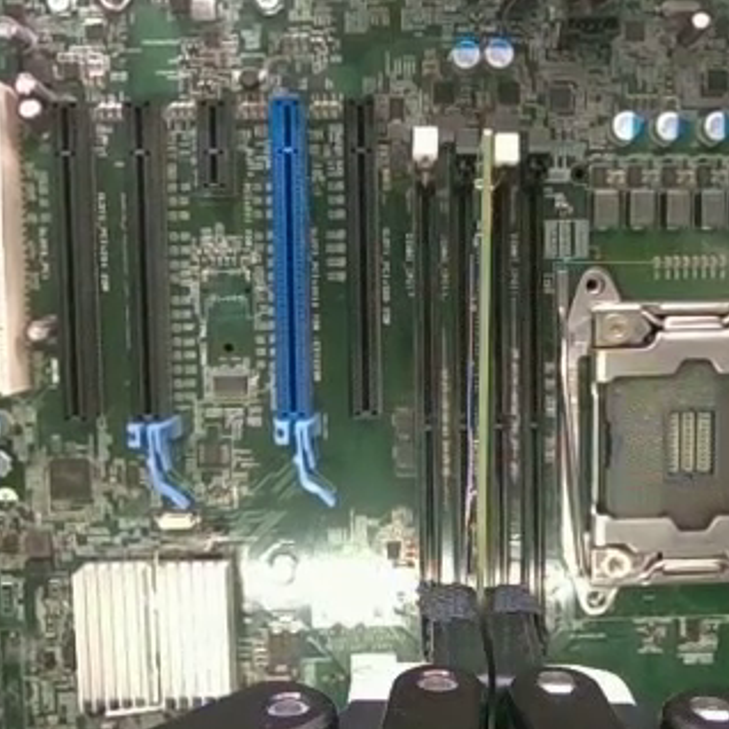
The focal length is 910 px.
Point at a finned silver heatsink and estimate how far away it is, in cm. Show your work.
Location: (159, 631)
Endpoints: (76, 638), (236, 631)
Apparent size = √((236 − 76)² + (638 − 631)²) = 160 px
Actual size ≈ 4.6 cm
Distance from the camera = focal length × actual size / apparent size = 910 × 4.6 / 160 = 26.2 cm
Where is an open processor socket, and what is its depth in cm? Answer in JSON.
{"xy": [698, 439], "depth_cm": 27.0}
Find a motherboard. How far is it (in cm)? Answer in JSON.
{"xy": [239, 345], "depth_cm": 26.6}
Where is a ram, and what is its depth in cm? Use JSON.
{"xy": [484, 367], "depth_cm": 26.3}
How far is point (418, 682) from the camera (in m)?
0.109
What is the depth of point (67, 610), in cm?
27.0
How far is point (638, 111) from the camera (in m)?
0.265
